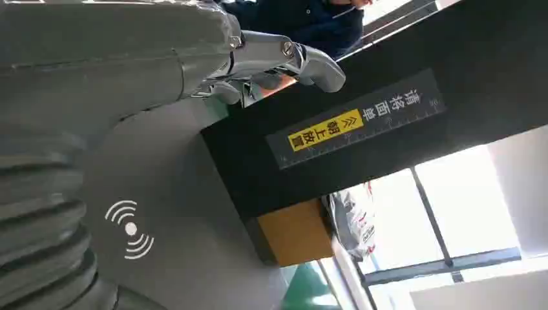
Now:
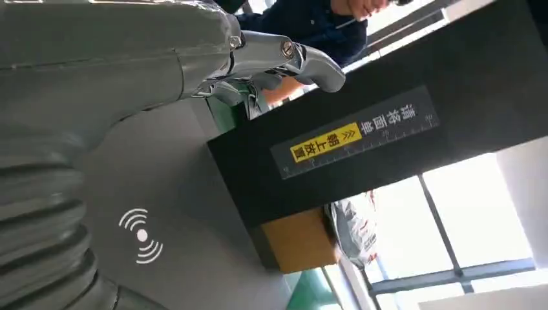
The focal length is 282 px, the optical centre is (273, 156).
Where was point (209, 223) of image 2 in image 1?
[203, 216]
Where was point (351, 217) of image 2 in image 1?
[350, 208]
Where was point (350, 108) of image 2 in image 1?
[352, 93]
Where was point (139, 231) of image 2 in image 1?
[128, 224]
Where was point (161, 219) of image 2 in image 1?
[152, 212]
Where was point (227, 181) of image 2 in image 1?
[221, 172]
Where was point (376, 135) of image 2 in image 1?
[378, 122]
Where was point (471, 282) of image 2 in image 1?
[460, 272]
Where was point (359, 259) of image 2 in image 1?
[358, 251]
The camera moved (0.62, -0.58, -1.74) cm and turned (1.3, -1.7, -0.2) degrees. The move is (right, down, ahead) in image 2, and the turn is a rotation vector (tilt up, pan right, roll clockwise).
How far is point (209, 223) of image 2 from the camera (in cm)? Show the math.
Match in image 1: (203, 216)
Lens distortion: small
Without the rotation = (203, 216) rotated by (-1.3, 1.7, 0.2) degrees = (211, 222)
Shift in x = 211 - 209 = 2 px, too small to triangulate
Depth ~ 33.8 cm
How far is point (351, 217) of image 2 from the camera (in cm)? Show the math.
Match in image 1: (350, 208)
Lens distortion: small
Without the rotation = (350, 208) rotated by (-1.3, 1.7, 0.2) degrees = (359, 215)
Shift in x = 359 - 351 = 8 px, too small to triangulate
Depth ~ 40.3 cm
